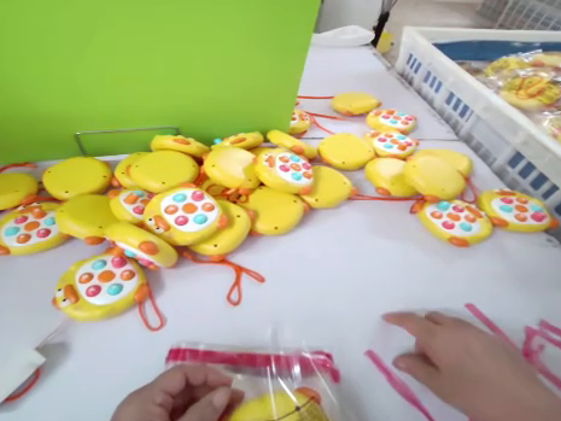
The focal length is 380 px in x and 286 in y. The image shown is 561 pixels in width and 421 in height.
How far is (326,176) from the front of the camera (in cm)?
53.8

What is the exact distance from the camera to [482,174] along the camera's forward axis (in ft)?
2.10

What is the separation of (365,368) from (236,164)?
0.31 m

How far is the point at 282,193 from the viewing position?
1.655 feet

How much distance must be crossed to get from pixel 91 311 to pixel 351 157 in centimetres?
43.4

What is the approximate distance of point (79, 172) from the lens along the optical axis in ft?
1.65

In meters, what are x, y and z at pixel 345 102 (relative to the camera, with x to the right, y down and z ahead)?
(0.129, -0.286, 0.726)

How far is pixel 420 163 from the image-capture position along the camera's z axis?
547mm

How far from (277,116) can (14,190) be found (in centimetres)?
38.9

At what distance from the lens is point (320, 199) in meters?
0.53

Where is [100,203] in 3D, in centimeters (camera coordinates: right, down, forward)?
(-21.9, -1.3, 45.2)

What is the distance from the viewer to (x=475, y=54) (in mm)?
907

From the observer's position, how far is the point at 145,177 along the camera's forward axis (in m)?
0.48

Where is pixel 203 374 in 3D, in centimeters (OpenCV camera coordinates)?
(-6.6, 17.2, 35.5)

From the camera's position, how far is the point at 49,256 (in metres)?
0.44
